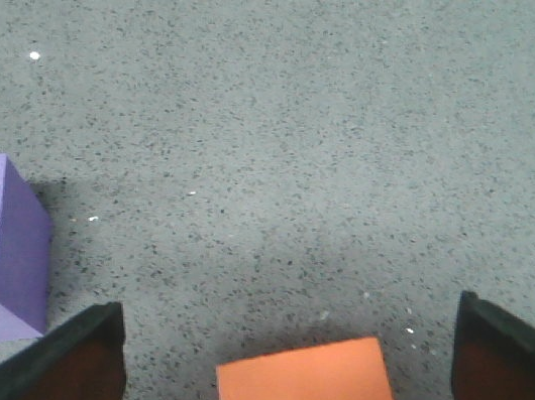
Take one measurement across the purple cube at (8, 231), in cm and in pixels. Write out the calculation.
True size ~ 7.9 cm
Edges: (8, 159), (8, 340)
Size in the image = 340 - 159 = 181 px
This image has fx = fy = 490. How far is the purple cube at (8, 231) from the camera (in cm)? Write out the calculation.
Depth = focal length * true size / size in the image = 490 * 7.9 / 181 = 21.4 cm
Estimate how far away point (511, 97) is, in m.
0.327
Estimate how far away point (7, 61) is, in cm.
29.2
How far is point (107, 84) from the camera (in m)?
0.294
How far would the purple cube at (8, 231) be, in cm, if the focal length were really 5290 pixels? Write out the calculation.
Depth = focal length * true size / size in the image = 5290 * 7.9 / 181 = 230.9 cm
